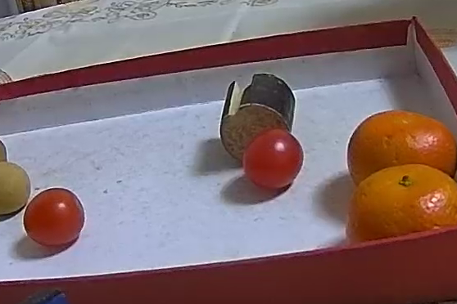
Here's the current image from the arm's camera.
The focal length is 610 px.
<question>In the camera's view, should the gripper head right or left to get from the orange at column 409, row 198 to the red cherry tomato at column 273, row 157?</question>
<answer>left</answer>
<question>If a cover slid in from the right edge of the image, would the orange at column 409, row 198 be hidden after or before the red cherry tomato at column 273, row 157?</question>
<answer>before</answer>
